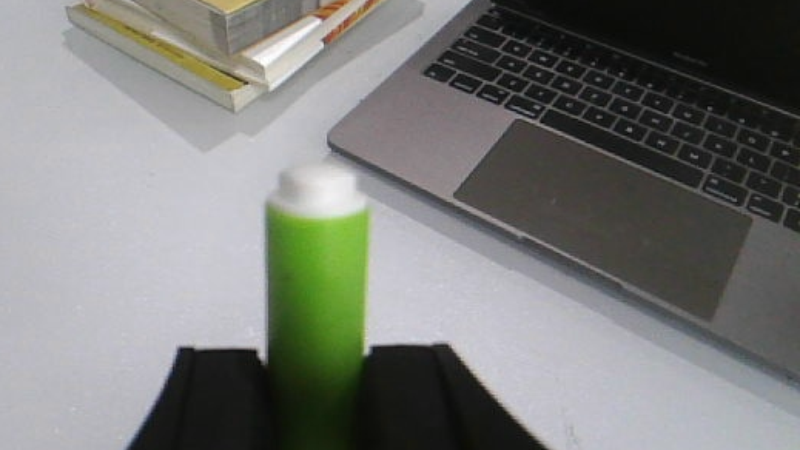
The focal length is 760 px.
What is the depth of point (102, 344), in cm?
35.1
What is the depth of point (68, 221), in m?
0.403
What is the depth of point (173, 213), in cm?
41.0
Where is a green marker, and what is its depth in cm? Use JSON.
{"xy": [315, 213], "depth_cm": 10.0}
